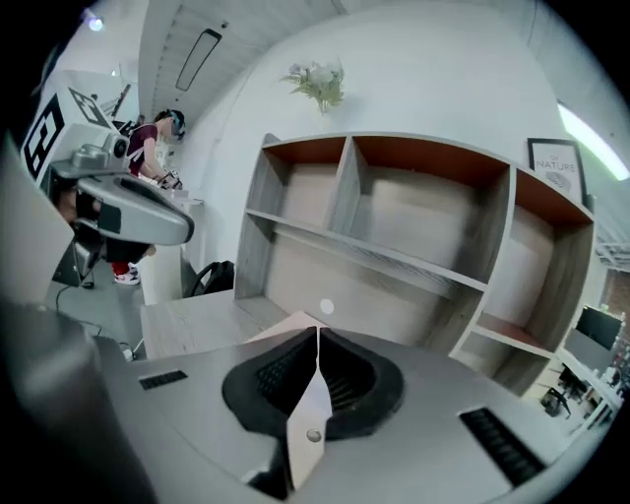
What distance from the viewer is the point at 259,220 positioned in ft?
1.723

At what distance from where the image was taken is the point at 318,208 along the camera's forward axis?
483mm

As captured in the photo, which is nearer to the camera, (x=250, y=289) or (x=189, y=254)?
(x=250, y=289)

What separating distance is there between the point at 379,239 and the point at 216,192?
1168mm

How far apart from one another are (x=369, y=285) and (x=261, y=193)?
47.0cm

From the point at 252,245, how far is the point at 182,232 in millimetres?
448

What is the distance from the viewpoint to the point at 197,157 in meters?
1.405

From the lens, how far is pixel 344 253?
431 millimetres

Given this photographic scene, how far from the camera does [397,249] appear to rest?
1.167ft

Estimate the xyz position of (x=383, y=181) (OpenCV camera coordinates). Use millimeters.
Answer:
(178, -195, 361)

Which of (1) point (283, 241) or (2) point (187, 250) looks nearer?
(1) point (283, 241)

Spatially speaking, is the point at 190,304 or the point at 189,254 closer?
the point at 190,304

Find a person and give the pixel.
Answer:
(152,138)

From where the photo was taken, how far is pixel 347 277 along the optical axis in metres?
0.429

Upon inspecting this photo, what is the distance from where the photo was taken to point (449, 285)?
28.8 centimetres

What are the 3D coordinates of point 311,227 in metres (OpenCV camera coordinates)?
(-0.013, -0.057, 0.323)

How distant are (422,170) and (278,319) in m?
0.617

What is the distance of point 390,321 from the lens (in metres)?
0.369
